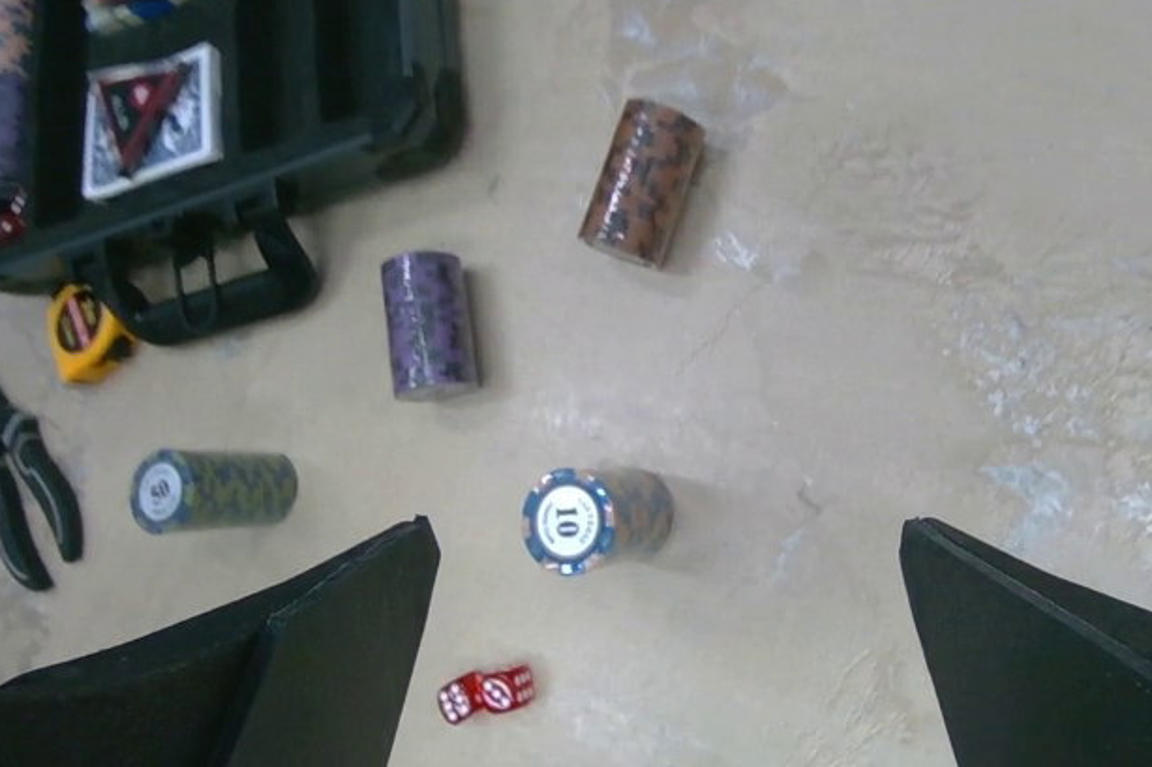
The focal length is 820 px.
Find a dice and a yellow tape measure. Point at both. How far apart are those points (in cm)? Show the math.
Dice: pixel (498, 691), depth ≈ 36.0 cm
Yellow tape measure: pixel (94, 344), depth ≈ 47.9 cm
Gap across the image ≈ 30.7 cm
Depth gap = 47.9 − 36.0 = 11.9 cm
Total distance = √(gap across the image² + depth gap²) = √(30.7² + 11.9²) = 32.9 cm
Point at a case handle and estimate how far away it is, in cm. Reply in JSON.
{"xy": [265, 293], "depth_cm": 44.0}
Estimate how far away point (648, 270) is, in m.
0.390
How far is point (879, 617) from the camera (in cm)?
32.9
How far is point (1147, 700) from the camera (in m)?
0.071
